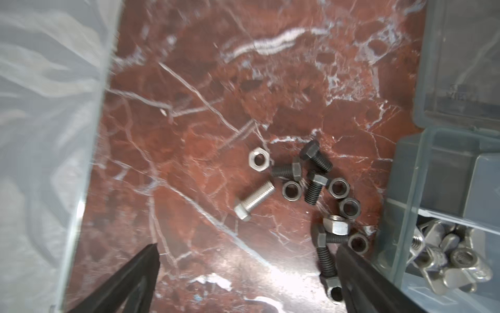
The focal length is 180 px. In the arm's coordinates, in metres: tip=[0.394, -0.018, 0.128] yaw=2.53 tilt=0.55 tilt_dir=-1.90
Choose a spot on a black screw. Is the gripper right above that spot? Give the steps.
Black screw: pixel (318, 179)
Going straight down, the gripper lands at: (263, 207)
Gap right in the picture ≈ 0.058 m
Gap up in the picture ≈ 0.032 m
Picture right, in the arm's axes = (cos(yaw), sin(yaw)) = (cos(2.53), sin(2.53)) = (-0.819, 0.574)
Picture up, in the arm's axes = (-sin(yaw), cos(yaw)) = (-0.574, -0.819)
Move = gap right × picture right + gap up × picture up = 0.058 × (-0.819, 0.574) + 0.032 × (-0.574, -0.819) = (-0.066, 0.007) m
Target = tip + move = (0.394, -0.018) + (-0.066, 0.007) = (0.328, -0.011) m
Distance to move = √((-0.066)² + 0.007²) = 0.066 m
Lined up (within 0.02 m)? 0.066 ≥ 0.02, so no
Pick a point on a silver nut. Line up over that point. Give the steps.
Silver nut: pixel (259, 153)
Going straight down, the gripper lands at: (263, 207)
Gap right in the picture ≈ -0.004 m
Gap up in the picture ≈ 0.060 m
Picture right, in the arm's axes = (cos(yaw), sin(yaw)) = (cos(2.53), sin(2.53)) = (-0.819, 0.574)
Picture up, in the arm's axes = (-sin(yaw), cos(yaw)) = (-0.574, -0.819)
Move = gap right × picture right + gap up × picture up = -0.004 × (-0.819, 0.574) + 0.060 × (-0.574, -0.819) = (-0.031, -0.051) m
Target = tip + move = (0.394, -0.018) + (-0.031, -0.051) = (0.363, -0.069) m
Distance to move = √((-0.031)² + (-0.051)²) = 0.060 m
Already lined up (within 0.02 m)? 0.060 ≥ 0.02, so no
